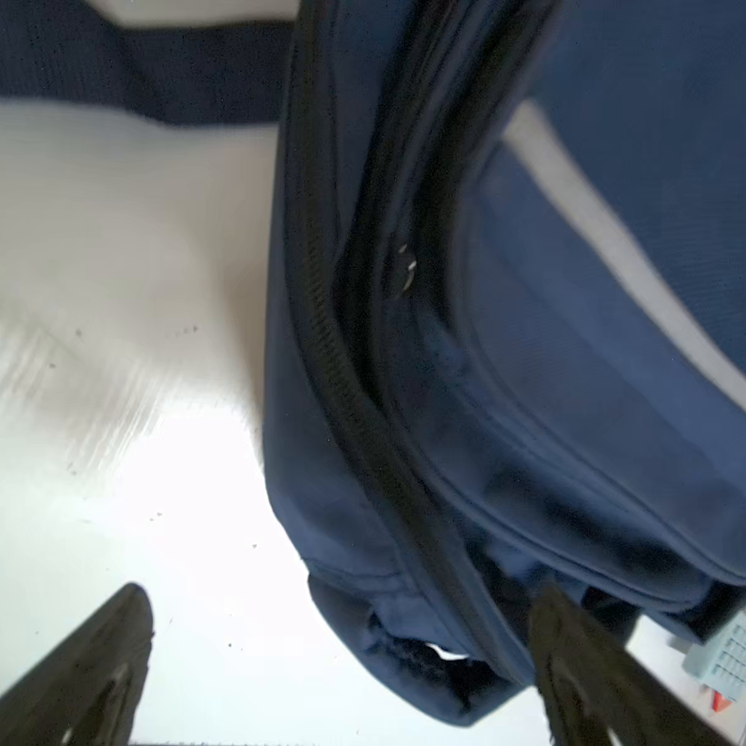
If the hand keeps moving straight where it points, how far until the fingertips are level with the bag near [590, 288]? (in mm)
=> Approx. 50 millimeters.
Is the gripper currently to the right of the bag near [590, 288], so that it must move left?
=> No.
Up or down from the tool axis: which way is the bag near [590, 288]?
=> Up.
